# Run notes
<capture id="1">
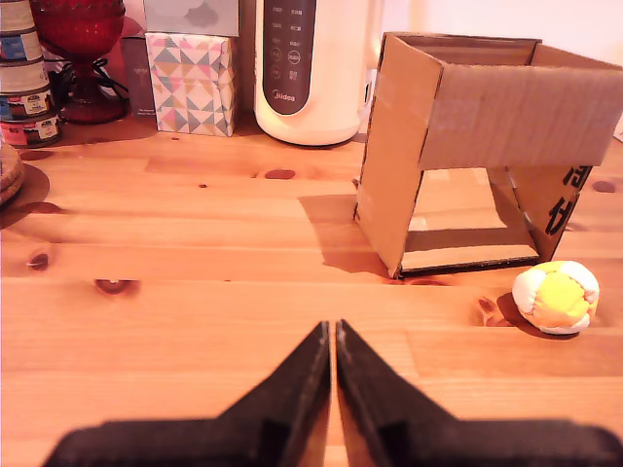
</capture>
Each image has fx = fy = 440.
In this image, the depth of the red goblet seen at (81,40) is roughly 0.52 m.
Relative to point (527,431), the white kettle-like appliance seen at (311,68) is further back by 0.46 m.
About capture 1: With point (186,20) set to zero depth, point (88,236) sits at -0.13 m.
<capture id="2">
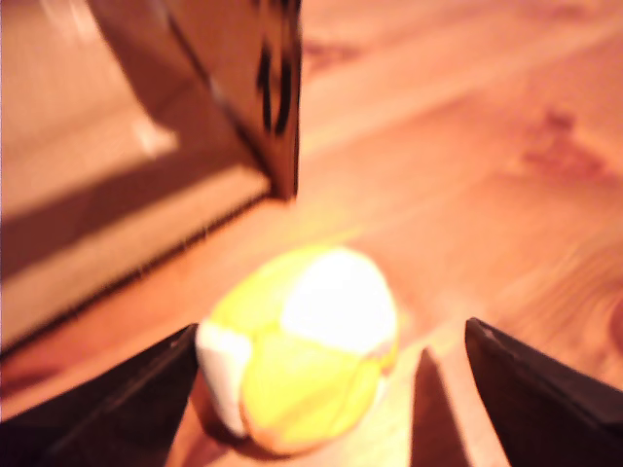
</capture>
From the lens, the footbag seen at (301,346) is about 0.10 m away.
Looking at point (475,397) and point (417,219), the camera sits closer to point (475,397).
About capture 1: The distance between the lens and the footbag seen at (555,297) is 0.31 m.
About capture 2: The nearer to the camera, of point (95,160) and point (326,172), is point (95,160).
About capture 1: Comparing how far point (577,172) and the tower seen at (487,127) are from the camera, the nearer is the tower seen at (487,127).
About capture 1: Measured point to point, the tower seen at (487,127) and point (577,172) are 0.10 m apart.
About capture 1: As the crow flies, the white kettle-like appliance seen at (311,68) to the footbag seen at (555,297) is 0.36 m.
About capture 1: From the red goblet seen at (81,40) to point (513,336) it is 0.55 m.
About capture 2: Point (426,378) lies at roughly 0.14 m from the camera.
